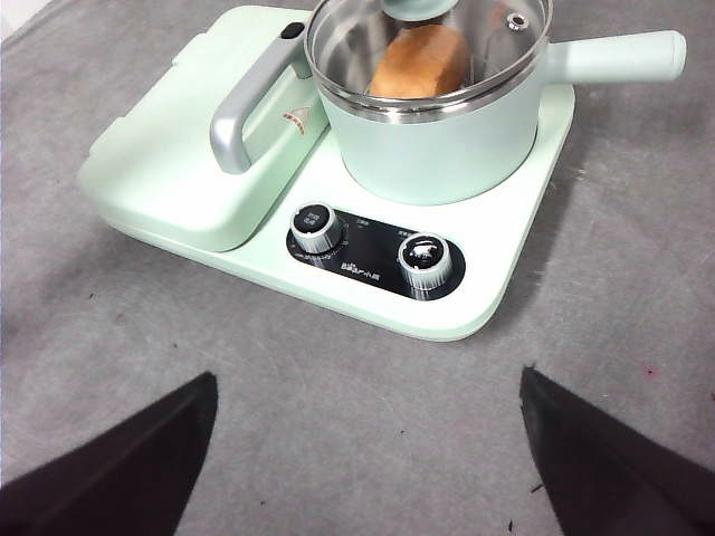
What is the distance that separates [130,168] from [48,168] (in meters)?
0.247

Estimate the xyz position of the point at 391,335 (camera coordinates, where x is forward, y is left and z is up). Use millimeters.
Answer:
(376, -19, -52)

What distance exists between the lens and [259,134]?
0.380 m

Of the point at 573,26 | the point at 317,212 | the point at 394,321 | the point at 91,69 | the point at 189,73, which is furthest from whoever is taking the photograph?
the point at 91,69

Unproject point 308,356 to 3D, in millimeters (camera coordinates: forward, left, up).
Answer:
(381, 44, -68)

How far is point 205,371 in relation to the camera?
15.41 inches

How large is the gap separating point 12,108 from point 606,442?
2.627ft

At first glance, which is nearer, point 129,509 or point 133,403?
point 129,509

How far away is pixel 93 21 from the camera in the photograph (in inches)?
29.48

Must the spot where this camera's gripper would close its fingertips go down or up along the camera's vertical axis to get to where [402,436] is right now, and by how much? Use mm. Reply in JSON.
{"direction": "down", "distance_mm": 83}

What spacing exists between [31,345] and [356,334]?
29.0cm

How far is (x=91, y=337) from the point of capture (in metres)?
0.431

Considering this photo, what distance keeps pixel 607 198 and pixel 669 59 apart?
11.8 centimetres

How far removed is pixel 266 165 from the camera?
0.379 m

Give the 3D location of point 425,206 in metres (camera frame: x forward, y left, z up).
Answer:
(0.367, -0.043, 0.044)

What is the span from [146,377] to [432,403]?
8.87 inches

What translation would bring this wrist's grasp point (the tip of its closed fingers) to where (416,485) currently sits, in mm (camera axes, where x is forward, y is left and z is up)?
(194, -30, -108)

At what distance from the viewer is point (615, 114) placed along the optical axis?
45.0 centimetres

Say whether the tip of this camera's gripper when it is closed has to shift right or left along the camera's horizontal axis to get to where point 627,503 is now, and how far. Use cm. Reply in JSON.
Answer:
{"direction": "right", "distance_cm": 4.0}

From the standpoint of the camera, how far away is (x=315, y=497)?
0.325 meters

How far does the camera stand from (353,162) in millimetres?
369

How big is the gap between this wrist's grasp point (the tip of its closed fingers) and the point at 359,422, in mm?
236

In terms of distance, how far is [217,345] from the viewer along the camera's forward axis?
0.402 meters

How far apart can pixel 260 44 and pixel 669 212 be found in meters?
0.373

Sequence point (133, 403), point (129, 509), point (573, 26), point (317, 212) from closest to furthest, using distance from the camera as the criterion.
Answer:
point (129, 509) < point (317, 212) < point (133, 403) < point (573, 26)

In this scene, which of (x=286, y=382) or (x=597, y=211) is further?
(x=597, y=211)

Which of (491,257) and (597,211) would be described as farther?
(597,211)
